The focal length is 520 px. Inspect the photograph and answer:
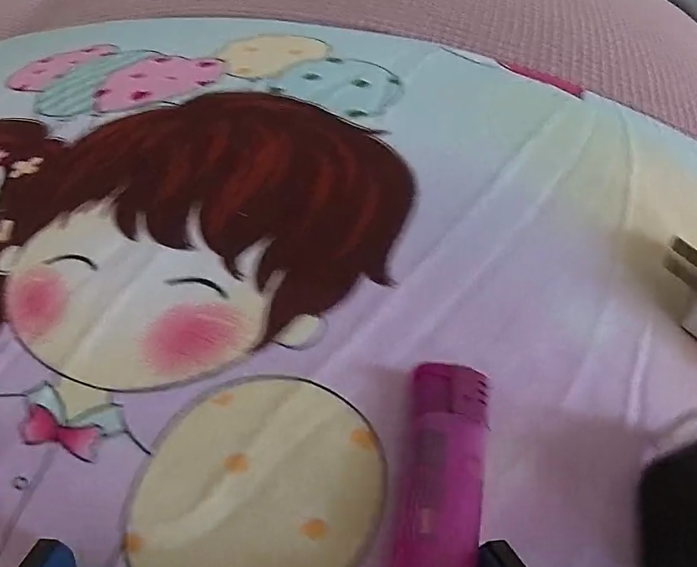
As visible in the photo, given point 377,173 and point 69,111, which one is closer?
point 377,173

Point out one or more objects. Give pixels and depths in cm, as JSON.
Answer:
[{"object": "pink lighter", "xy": [427, 532], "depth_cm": 10.2}, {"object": "printed cloth", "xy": [271, 246], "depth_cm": 15.7}]

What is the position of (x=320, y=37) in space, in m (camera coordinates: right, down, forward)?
(-0.010, -0.142, 0.270)

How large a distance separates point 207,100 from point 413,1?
21.0 centimetres

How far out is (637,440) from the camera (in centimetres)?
12.6

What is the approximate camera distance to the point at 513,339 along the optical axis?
142 millimetres

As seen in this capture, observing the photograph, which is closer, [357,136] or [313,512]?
[313,512]

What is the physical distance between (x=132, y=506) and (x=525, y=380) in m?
0.11

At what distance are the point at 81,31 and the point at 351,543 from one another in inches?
14.58

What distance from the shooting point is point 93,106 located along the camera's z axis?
21.3 centimetres

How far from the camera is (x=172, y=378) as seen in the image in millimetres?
130

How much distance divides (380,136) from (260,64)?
0.278 feet

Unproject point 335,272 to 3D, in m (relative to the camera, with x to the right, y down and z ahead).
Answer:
(-0.004, -0.003, 0.152)

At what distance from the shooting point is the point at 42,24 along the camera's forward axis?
382mm

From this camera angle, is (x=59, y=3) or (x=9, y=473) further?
(x=59, y=3)

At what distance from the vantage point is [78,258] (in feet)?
0.50

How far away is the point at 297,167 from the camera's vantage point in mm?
182

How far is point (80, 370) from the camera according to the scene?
0.13 m
